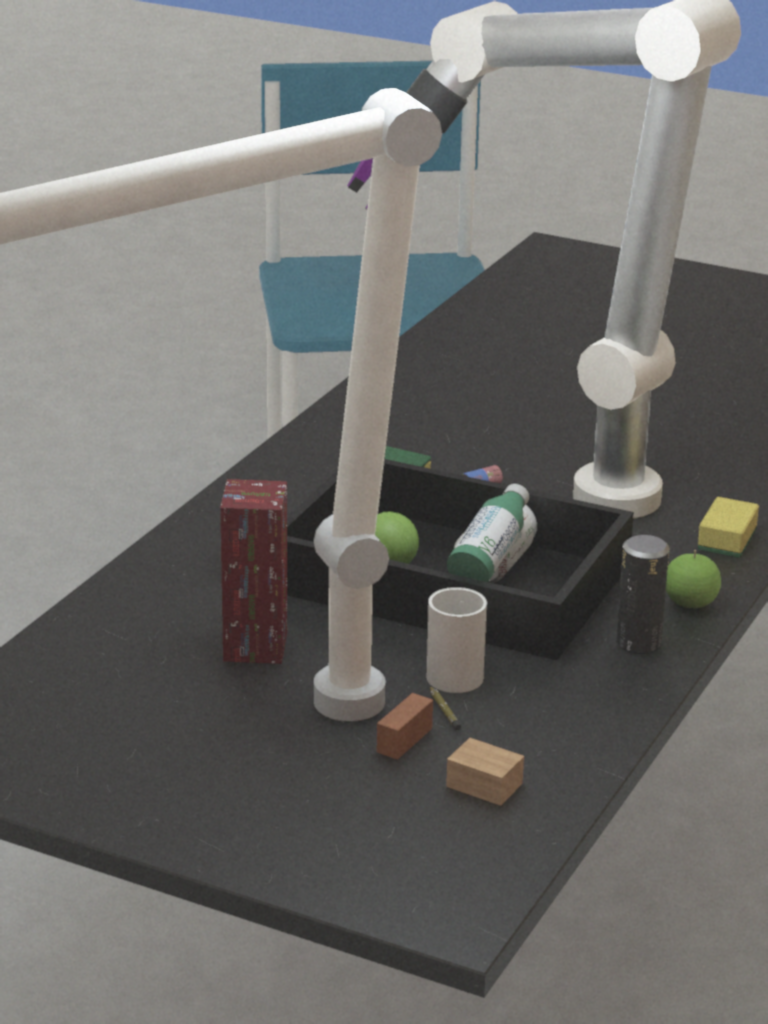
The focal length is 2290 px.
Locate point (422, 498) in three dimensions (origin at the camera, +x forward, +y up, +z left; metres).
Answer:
(2.949, 0.017, -0.050)

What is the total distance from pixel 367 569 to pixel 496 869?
1.189 feet

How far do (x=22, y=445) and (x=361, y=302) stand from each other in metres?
2.550

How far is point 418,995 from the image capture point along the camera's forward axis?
3.223 meters

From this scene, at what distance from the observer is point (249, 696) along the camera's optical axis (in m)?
2.582

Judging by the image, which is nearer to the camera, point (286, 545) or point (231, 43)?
point (286, 545)

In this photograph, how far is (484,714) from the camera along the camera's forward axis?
8.387 feet

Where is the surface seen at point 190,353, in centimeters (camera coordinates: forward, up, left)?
(523.5, 36.3, 44.3)

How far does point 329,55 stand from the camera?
24.339ft

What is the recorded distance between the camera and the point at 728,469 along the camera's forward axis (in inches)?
122.94

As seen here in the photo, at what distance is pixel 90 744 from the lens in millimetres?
2489

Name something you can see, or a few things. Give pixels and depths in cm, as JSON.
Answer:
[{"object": "mug", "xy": [456, 640], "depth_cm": 256.5}, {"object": "block", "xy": [404, 726], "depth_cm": 246.5}]

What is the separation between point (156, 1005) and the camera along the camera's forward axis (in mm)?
3194

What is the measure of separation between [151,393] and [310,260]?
692 mm

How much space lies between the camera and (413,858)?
7.586 feet

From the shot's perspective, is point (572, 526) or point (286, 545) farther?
point (572, 526)

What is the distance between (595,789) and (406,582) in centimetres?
40.2

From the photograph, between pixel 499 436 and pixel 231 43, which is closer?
pixel 499 436
